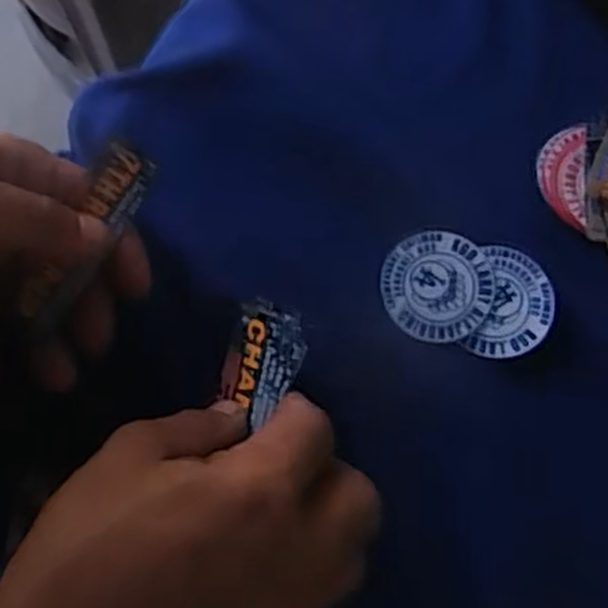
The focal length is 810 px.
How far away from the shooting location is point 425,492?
1.184ft

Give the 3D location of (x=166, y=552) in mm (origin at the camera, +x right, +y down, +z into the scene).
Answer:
(-43, 74, 256)

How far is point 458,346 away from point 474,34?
0.446 feet

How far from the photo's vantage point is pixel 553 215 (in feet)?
1.183

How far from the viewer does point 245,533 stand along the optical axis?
0.856 ft

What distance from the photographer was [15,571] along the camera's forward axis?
25.5 centimetres

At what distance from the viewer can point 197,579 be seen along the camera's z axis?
0.839ft

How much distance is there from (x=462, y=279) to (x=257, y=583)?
15.2cm

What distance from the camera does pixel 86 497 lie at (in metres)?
0.265

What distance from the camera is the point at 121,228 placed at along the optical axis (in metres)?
0.311

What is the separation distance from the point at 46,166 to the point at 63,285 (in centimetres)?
4.7

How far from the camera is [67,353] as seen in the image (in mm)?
310

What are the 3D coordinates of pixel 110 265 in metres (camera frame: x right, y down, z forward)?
(-0.076, -0.015, 0.313)

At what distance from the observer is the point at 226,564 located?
0.258 metres

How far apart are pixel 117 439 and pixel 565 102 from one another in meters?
0.237

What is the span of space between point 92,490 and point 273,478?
0.058 metres

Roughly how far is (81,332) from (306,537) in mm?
113

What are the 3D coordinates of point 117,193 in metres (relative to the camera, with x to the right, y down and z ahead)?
(-0.072, -0.043, 0.306)
